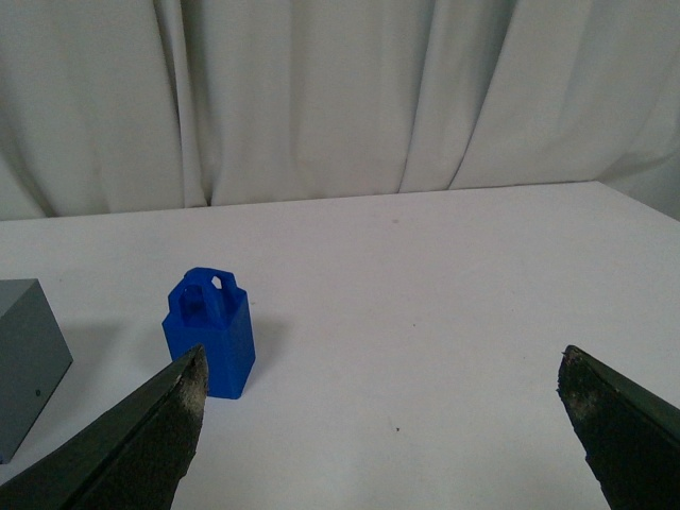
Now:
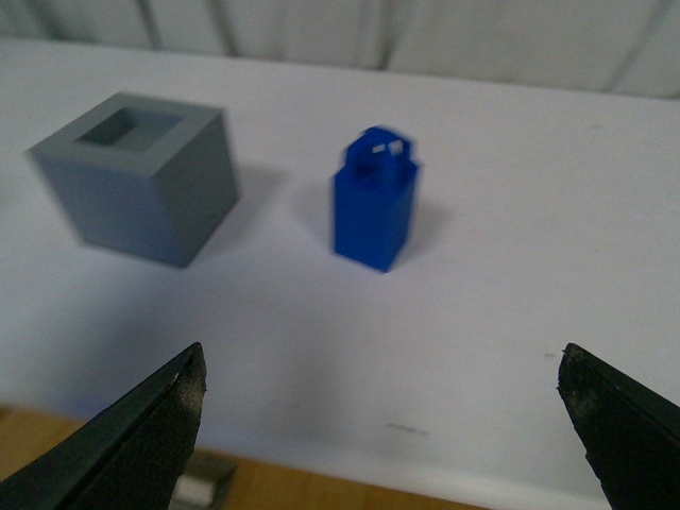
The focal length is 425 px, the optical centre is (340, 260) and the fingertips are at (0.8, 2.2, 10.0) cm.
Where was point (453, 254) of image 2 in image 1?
[298, 361]
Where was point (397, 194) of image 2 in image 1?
[229, 323]
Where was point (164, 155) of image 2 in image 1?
out of view
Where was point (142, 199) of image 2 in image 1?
out of view
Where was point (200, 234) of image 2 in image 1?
[28, 413]
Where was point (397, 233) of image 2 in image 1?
[239, 358]
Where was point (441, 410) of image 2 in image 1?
out of view
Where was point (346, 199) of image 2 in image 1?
[181, 339]
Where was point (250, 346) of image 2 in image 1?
out of view
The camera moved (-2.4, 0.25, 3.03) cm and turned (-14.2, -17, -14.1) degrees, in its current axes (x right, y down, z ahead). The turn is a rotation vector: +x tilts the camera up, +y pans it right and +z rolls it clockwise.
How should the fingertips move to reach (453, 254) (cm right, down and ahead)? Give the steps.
In image 1: (298, 361)
Lens distortion: small
With the camera's turn undone = (298, 361) rotated by (14.2, 17, 14.1) degrees = (414, 257)
Shift in x = 414 - 453 = -39 px
Pixels from centre = 414 - 340 = 74 px
Depth = (focal length * move right - pixels from centre * move ahead) / shift = (425 * (-2.4) - 74 * 3.03) / (-39) = (-1020 - 224.22) / (-39) = -1244.22 / (-39) = 31.9 cm
Right of the camera = (x - centre x) * depth / focal length = (453 - 340) * 31.9 / 425 = 8.5 cm
Down from the camera = (y - centre y) * depth / focal length = (254 - 260) * 31.9 / 425 = -0.5 cm
From the fingertips = (right, down, depth) - fingertips = (8.5, -0.5, 31.9) - (0.8, 2.2, 10.0) = (7.7, -2.7, 21.9) cm
Between the fingers? no
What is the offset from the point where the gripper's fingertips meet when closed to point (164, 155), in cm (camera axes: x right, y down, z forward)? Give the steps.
In image 1: out of view, so can't triangulate
Depth by eye ~ 26.2 cm
Right of the camera ~ -11.0 cm
Down from the camera ~ -6.5 cm
From the fingertips = (right, down, depth) - fingertips = (-11.0, -6.5, 26.2) - (0.8, 2.2, 10.0) = (-11.8, -8.7, 16.2) cm
Between the fingers? no
